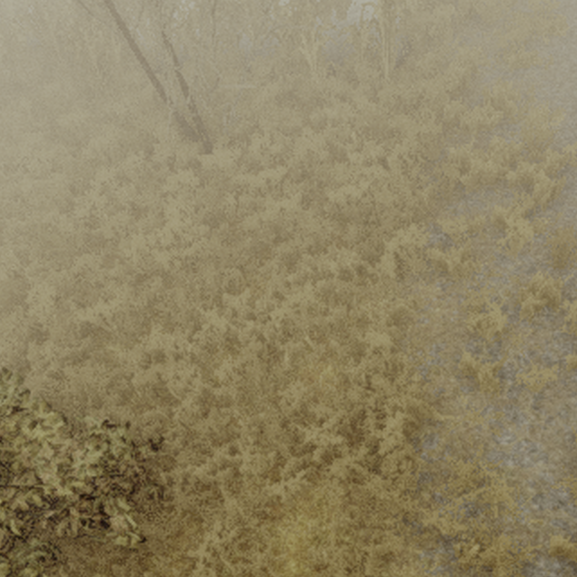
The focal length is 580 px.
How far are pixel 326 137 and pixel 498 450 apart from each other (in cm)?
609

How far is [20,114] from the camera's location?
42.1 feet

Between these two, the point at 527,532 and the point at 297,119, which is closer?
the point at 527,532

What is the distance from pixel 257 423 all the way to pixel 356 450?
4.67ft

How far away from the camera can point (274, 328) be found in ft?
25.2

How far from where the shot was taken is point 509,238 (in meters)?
7.52

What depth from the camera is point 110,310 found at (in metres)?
8.48

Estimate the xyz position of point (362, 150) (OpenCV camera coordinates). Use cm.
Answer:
(114, -213, 1003)

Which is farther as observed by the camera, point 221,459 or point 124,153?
point 124,153

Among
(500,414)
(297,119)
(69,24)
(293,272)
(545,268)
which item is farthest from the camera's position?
(69,24)

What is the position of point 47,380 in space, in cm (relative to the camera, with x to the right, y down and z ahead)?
(-339, 131, 773)

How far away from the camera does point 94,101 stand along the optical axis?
12919 millimetres

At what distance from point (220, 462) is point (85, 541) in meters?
1.75

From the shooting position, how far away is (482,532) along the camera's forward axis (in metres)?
5.41

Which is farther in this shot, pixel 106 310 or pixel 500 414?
pixel 106 310

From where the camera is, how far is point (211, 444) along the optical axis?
670 centimetres

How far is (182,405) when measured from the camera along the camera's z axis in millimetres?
6882

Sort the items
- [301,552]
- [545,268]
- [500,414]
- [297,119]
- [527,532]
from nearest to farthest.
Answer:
[527,532]
[301,552]
[500,414]
[545,268]
[297,119]

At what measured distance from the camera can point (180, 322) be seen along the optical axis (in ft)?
25.7

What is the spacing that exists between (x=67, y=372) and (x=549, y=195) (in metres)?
6.64

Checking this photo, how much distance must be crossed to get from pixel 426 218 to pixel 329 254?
59.8 inches

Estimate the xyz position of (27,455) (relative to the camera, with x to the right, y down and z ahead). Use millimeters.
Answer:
(-2515, 1613, 5158)

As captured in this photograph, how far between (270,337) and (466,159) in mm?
3895
